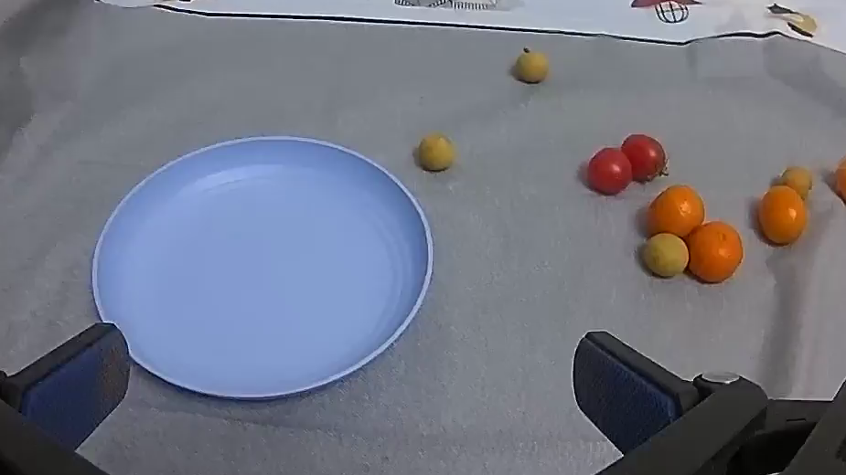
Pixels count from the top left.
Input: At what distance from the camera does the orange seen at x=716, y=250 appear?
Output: 37.2 cm.
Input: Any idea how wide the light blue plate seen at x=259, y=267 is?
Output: 19.4 cm.
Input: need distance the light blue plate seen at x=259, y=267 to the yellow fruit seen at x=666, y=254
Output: 24.5 cm.
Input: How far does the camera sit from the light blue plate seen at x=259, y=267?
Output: 40.0 cm.
